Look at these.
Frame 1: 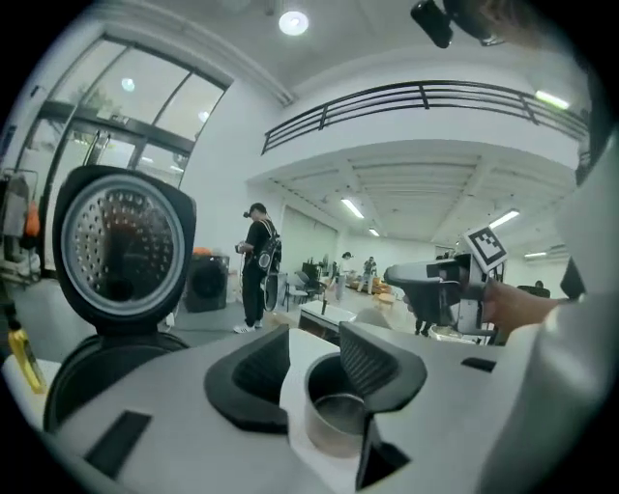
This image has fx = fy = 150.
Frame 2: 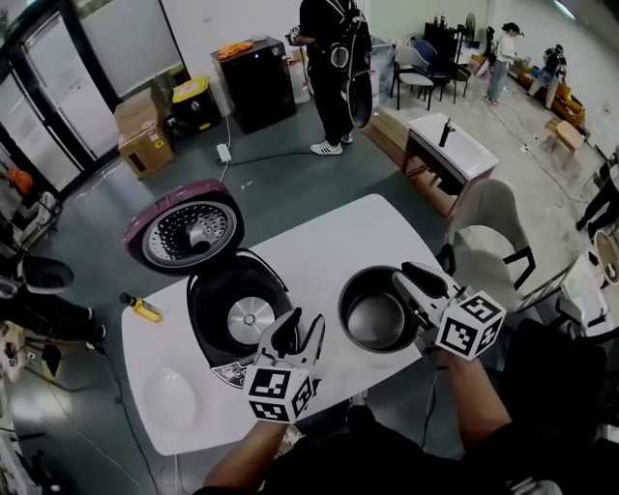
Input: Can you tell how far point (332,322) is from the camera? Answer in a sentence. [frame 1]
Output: It's 141 centimeters away.
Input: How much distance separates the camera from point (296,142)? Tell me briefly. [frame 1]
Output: Depth: 206 centimeters.
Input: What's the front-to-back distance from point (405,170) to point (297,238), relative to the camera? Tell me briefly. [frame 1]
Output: 251 centimeters, approximately.
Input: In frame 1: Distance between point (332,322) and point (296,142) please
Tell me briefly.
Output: approx 264 centimeters
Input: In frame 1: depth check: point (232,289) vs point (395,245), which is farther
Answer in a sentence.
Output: Point (395,245) is the more distant one.
